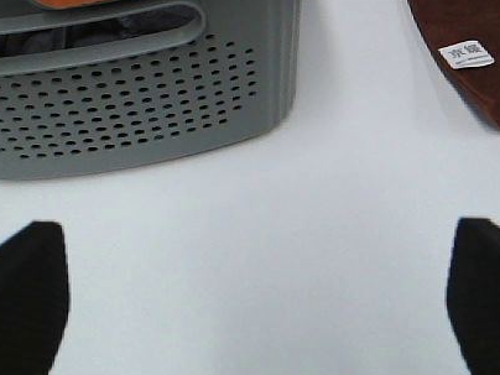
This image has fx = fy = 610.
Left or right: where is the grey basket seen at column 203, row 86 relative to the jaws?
left
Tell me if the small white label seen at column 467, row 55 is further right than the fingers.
yep
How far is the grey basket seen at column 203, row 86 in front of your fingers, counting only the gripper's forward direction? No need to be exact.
23 centimeters
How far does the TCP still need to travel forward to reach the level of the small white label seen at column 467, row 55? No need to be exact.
33 centimeters
